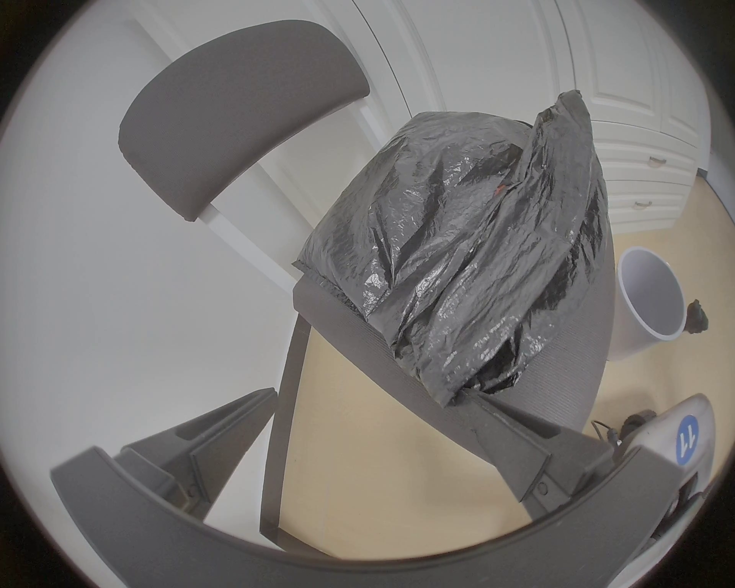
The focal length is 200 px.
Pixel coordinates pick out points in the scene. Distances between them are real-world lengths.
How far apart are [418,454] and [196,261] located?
832 mm

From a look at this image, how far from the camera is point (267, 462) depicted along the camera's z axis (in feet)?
1.749

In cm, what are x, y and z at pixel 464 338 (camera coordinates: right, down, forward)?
(5.0, 2.2, 9.3)

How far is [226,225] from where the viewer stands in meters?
0.224

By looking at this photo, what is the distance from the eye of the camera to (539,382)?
4.10 inches

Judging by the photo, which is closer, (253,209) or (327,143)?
(327,143)

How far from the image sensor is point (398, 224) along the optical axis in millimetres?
173

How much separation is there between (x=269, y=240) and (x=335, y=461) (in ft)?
2.536

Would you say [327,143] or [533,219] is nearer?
[533,219]

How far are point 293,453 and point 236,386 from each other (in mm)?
335

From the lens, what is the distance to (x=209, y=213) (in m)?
0.204

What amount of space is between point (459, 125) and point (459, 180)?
13.2cm

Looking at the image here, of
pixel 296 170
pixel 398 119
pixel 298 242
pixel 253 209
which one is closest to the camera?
pixel 398 119

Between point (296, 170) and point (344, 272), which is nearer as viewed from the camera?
point (344, 272)

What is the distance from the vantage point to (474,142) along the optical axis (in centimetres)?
17.3

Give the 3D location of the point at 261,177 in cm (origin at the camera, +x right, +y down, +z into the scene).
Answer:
(-34.4, -38.4, 53.9)

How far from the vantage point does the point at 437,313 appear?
110 millimetres

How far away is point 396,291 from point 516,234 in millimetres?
96

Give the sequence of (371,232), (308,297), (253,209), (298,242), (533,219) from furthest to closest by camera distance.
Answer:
(298,242), (253,209), (308,297), (371,232), (533,219)

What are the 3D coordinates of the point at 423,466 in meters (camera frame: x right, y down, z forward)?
(0.152, 0.465, 0.422)

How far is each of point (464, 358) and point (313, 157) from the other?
1.764ft

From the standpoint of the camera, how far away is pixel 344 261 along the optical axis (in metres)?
0.202

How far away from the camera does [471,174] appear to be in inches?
6.46
